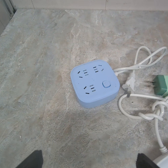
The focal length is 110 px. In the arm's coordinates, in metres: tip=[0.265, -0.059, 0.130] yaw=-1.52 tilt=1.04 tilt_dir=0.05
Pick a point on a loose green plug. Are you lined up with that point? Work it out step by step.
Loose green plug: pixel (166, 85)
Where the gripper would land if lowered straight down: (88, 163)
Error right in the picture ≈ 0.171 m
Error up in the picture ≈ 0.133 m
Picture right, in the arm's axes = (cos(yaw), sin(yaw)) = (cos(-1.52), sin(-1.52)) = (0.051, -0.999)
Picture up, in the arm's axes = (-sin(yaw), cos(yaw)) = (0.999, 0.051)
Move = error right * picture right + error up * picture up = 0.171 * (0.051, -0.999) + 0.133 * (0.999, 0.051) = (0.142, -0.164) m
New position = tip + move = (0.265, -0.059) + (0.142, -0.164) = (0.407, -0.223) m
Distance to move = sqrt(0.142^2 + (-0.164)^2) = 0.217 m
Lined up (within 0.02 m)? 0.217 >= 0.02, so no
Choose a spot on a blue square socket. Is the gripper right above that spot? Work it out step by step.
Blue square socket: pixel (94, 82)
Where the gripper would land if lowered straight down: (88, 163)
Error right in the picture ≈ 0.014 m
Error up in the picture ≈ 0.137 m
Picture right, in the arm's axes = (cos(yaw), sin(yaw)) = (cos(-1.52), sin(-1.52)) = (0.051, -0.999)
Picture up, in the arm's axes = (-sin(yaw), cos(yaw)) = (0.999, 0.051)
Move = error right * picture right + error up * picture up = 0.014 * (0.051, -0.999) + 0.137 * (0.999, 0.051) = (0.138, -0.007) m
New position = tip + move = (0.265, -0.059) + (0.138, -0.007) = (0.403, -0.066) m
Distance to move = sqrt(0.138^2 + (-0.007)^2) = 0.138 m
Lined up (within 0.02 m)? 0.138 >= 0.02, so no
